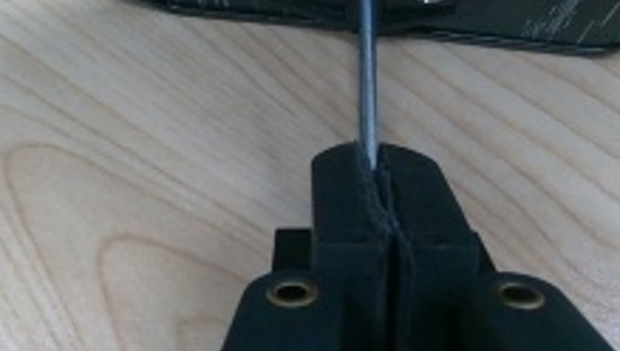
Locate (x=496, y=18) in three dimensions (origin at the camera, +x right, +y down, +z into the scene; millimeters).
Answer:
(39, -32, 126)

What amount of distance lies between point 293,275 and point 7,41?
9.8 centimetres

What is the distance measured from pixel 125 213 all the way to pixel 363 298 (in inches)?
2.23

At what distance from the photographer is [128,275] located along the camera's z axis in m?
0.108

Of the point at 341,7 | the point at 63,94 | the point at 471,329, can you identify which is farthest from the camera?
the point at 63,94

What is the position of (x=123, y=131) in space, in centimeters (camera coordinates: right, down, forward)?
(-3.7, -0.9, 12.4)

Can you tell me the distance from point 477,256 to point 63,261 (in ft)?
0.240

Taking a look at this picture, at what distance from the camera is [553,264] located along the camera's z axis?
4.33 inches

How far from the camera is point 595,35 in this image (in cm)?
12.8

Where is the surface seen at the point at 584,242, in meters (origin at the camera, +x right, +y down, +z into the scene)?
(0.051, 0.012, 0.112)

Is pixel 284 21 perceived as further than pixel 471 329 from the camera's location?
Yes

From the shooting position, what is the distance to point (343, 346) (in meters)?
0.070

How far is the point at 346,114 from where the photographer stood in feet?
0.416

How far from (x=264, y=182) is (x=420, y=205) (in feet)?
0.143

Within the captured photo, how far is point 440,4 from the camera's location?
3.96 inches

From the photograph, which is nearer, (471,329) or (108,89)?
(471,329)

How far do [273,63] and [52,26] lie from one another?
0.051 m

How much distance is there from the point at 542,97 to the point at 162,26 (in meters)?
0.084

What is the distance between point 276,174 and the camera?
11.9cm

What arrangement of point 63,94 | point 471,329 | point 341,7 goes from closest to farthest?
point 471,329 → point 341,7 → point 63,94

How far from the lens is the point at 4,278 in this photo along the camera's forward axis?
108 mm

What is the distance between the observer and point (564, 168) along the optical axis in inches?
4.75

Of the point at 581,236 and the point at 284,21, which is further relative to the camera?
the point at 284,21
